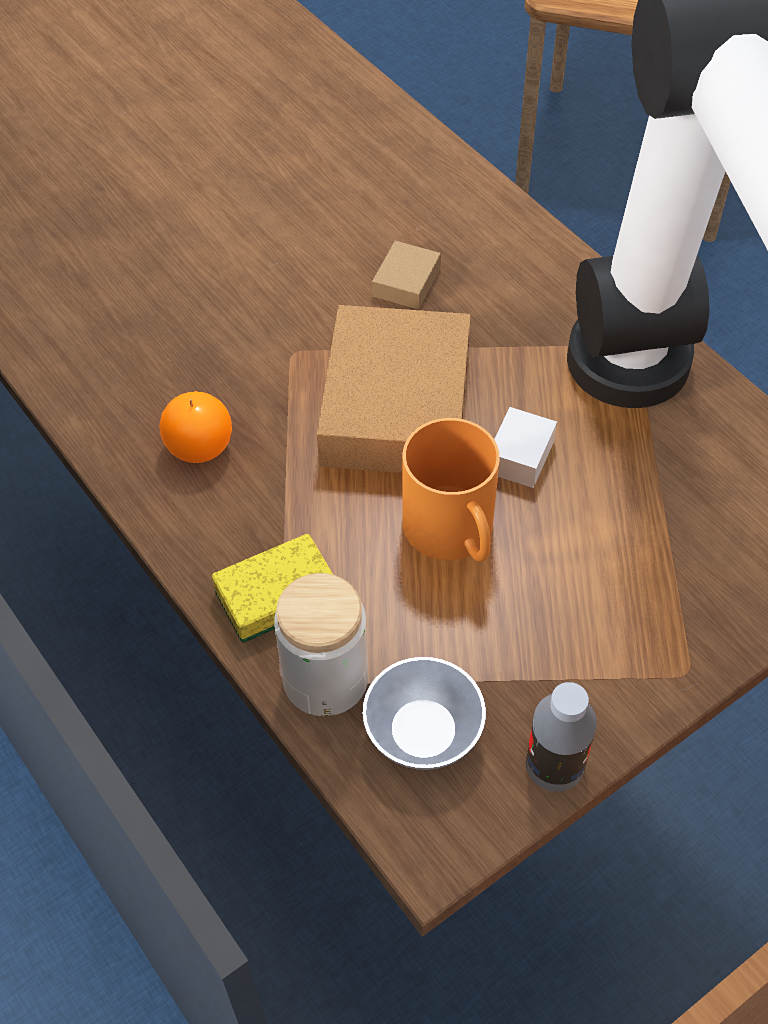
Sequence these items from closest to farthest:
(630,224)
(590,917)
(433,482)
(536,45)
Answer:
1. (630,224)
2. (433,482)
3. (590,917)
4. (536,45)

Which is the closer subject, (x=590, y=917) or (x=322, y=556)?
(x=322, y=556)

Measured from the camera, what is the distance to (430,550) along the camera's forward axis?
4.316 ft

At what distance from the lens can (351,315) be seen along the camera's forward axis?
4.728ft

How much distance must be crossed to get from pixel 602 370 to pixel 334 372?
285 millimetres

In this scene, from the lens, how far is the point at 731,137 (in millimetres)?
1023

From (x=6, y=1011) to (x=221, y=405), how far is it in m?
0.95

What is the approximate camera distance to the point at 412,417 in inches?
53.49

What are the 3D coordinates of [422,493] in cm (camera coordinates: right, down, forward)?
(3.6, -1.7, 124.7)

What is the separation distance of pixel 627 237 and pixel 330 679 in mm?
509

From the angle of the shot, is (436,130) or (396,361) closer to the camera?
(396,361)

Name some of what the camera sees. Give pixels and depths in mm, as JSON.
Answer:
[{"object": "jar", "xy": [322, 644], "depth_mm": 1120}, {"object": "bottle", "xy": [561, 738], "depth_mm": 1106}]

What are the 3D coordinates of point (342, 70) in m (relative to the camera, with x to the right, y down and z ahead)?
(-0.055, -0.587, 1.774)

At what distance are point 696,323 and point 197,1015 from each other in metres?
0.90

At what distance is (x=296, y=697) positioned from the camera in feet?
3.96

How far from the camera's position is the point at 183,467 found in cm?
139.3

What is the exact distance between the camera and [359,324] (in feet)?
4.70

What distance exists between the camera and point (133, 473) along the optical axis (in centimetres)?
138.9
